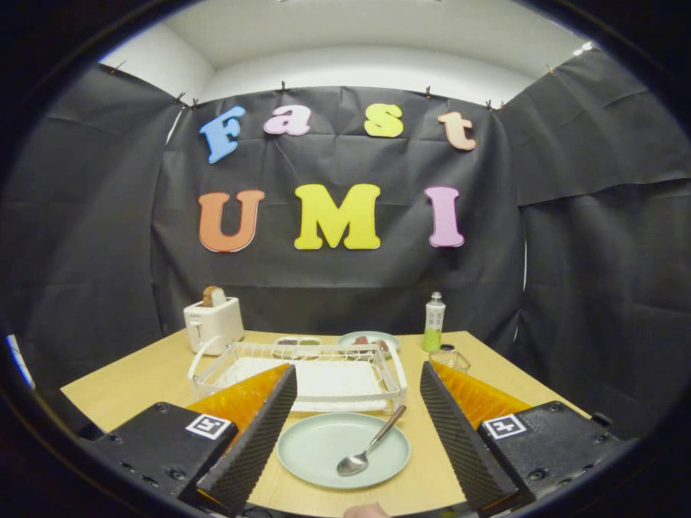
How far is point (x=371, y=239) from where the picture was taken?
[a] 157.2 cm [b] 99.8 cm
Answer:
[b]
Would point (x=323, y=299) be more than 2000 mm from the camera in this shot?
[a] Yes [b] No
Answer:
[b]
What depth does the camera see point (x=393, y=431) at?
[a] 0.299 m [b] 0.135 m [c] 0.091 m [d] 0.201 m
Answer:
[a]
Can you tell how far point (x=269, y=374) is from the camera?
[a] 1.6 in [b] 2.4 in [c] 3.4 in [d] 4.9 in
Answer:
[d]
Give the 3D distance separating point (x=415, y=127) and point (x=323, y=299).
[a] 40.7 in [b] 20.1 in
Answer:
[a]
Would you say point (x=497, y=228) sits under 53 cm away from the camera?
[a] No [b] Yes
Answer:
[a]
